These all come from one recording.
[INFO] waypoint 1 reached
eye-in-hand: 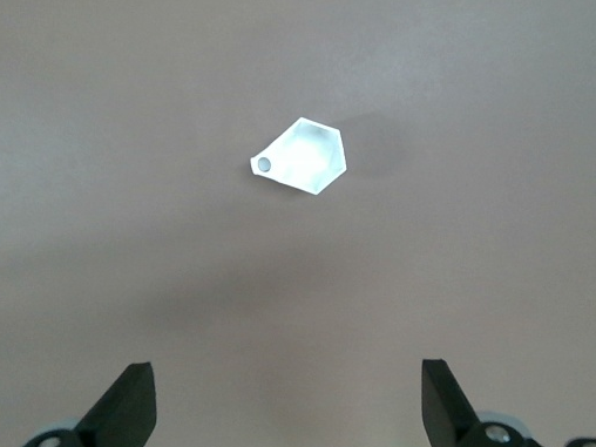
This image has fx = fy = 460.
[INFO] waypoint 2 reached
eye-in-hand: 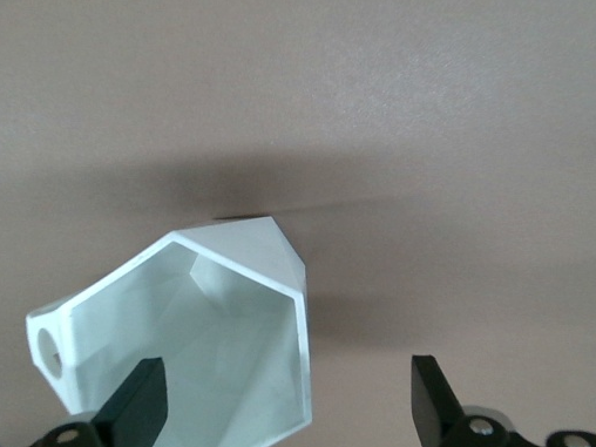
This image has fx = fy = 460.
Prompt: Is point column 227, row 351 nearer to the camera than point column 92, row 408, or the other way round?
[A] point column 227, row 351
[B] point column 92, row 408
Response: [B] point column 92, row 408

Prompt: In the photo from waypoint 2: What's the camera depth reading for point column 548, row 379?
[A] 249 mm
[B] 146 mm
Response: [A] 249 mm

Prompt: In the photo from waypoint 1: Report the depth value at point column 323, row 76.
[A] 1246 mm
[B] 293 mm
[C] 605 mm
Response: [C] 605 mm

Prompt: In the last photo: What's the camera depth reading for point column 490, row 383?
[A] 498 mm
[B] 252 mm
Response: [B] 252 mm

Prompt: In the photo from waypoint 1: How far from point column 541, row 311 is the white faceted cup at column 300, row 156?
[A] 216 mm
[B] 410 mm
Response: [B] 410 mm

